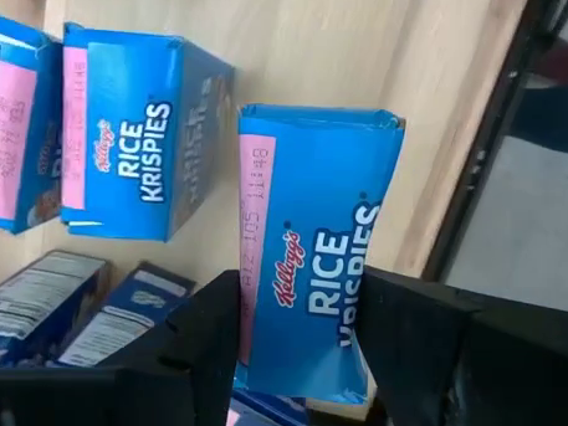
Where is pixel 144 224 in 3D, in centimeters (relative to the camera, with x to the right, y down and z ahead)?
(-5.2, 0.4, 14.7)

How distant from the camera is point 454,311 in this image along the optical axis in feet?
0.213

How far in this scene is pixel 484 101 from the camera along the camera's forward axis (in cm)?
29.7

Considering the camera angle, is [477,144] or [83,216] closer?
[83,216]

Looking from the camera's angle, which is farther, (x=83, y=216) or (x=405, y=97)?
(x=405, y=97)

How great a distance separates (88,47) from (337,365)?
124 millimetres

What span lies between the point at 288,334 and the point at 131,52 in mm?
104

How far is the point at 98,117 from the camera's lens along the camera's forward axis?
0.134m

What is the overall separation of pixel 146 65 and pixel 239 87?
0.148m

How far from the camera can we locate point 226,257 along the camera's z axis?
0.294 metres

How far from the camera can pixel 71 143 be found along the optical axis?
0.137 metres

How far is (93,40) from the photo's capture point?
129 mm

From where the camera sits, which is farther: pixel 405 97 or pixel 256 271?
pixel 405 97

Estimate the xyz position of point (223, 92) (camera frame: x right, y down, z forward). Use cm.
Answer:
(-3.5, -6.9, 22.9)

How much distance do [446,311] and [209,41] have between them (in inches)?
9.68

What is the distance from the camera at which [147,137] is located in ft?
0.453

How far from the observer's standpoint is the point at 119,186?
141 mm
